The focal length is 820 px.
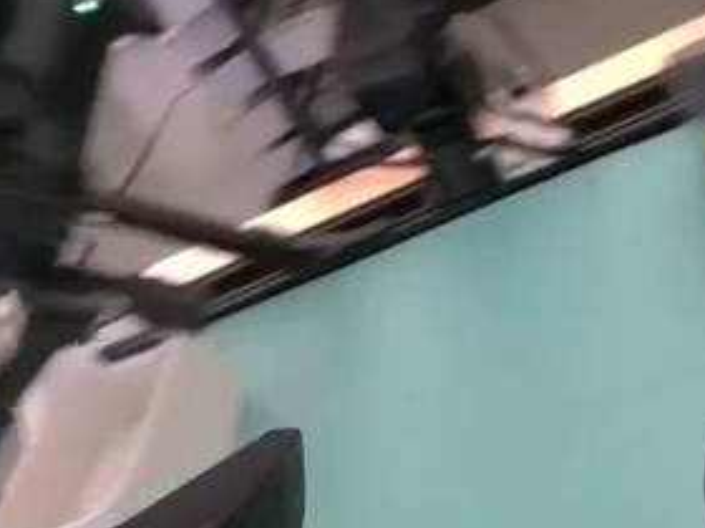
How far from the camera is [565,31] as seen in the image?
3.09 meters

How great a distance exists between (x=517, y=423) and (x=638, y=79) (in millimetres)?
348

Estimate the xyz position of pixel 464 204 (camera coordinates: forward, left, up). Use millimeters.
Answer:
(627, -88, 45)

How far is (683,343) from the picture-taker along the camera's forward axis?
41.1cm

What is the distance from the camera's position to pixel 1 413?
0.33 m

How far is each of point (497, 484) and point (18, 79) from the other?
0.911ft

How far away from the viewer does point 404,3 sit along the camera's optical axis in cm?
55.5

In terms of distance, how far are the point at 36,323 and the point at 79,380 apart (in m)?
0.28

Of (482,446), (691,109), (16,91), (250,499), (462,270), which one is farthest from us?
(462,270)

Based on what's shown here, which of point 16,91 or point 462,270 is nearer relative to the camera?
point 16,91

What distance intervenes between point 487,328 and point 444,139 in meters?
0.17

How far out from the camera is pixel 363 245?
2.125 ft

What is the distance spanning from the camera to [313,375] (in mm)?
555

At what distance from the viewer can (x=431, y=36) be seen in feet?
1.86

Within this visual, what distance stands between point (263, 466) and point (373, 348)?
0.46 m

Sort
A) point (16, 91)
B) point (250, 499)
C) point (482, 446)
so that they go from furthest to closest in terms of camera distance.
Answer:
point (482, 446) > point (16, 91) > point (250, 499)

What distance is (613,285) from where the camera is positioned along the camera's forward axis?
0.48 metres

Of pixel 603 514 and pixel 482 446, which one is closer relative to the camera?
pixel 603 514

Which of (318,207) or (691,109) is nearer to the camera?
(691,109)

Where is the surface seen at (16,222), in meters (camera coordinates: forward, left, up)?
(0.312, 0.123, 0.015)

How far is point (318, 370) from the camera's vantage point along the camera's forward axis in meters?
0.56

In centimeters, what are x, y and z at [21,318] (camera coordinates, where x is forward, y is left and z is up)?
(32.6, 12.8, -2.2)

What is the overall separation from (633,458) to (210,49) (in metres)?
2.44
